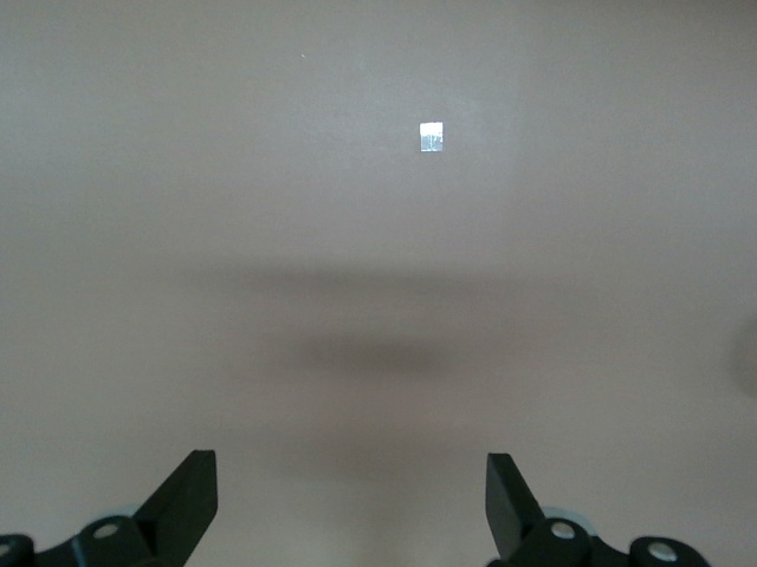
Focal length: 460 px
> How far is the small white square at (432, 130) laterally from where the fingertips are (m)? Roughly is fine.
Estimate: 0.06 m right.
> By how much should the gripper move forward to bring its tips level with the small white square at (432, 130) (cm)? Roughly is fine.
36 cm more.
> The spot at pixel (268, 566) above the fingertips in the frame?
No.
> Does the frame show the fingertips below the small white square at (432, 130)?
Yes.
